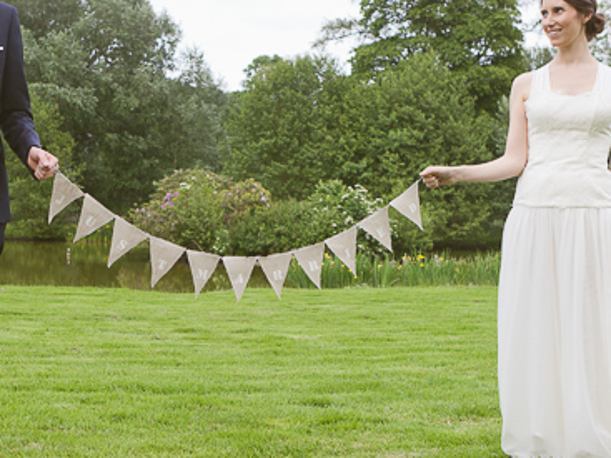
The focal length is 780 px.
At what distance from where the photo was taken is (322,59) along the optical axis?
3091 centimetres

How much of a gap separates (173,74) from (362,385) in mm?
27900

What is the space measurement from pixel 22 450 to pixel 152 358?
9.98 ft

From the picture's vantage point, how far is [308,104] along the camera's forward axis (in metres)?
29.8

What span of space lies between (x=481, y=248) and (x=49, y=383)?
25.7 metres

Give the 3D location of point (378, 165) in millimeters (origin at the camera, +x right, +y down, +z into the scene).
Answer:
(2661, -2318, 28759)

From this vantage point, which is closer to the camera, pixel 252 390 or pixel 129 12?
pixel 252 390

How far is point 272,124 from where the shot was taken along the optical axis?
29.4 meters

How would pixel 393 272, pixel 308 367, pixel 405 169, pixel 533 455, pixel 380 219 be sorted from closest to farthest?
pixel 533 455 → pixel 380 219 → pixel 308 367 → pixel 393 272 → pixel 405 169

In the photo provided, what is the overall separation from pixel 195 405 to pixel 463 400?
1829 mm

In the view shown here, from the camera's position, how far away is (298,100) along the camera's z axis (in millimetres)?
29499

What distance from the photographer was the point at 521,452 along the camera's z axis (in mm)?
4004

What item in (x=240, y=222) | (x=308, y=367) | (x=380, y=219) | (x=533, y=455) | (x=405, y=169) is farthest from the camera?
(x=405, y=169)

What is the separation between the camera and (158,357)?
7096mm

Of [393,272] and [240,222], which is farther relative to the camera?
[240,222]

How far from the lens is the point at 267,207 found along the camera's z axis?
2206 centimetres

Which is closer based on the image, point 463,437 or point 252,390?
point 463,437

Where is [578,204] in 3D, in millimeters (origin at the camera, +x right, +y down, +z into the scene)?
(1365, -127, 4017)

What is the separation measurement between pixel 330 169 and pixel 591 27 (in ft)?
84.2

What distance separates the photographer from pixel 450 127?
2787cm

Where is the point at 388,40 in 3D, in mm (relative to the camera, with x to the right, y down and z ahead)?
(3557, -8085, 33712)

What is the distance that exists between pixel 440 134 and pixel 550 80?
959 inches

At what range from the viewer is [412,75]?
28.3m
